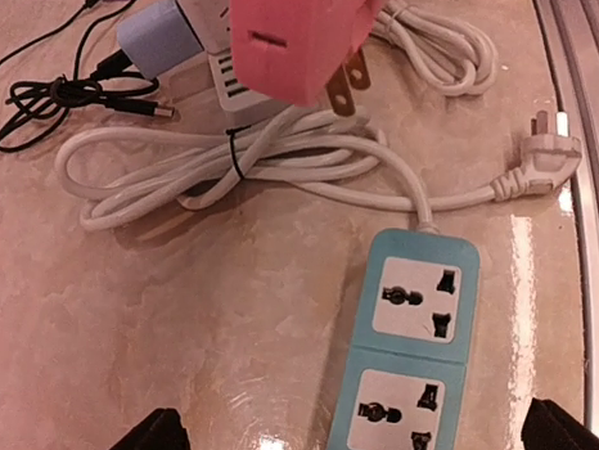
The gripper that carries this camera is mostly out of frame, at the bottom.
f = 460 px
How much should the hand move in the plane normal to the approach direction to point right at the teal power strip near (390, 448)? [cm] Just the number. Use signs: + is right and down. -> [1.5, 6.5]
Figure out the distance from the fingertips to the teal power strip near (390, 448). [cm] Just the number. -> 7.7
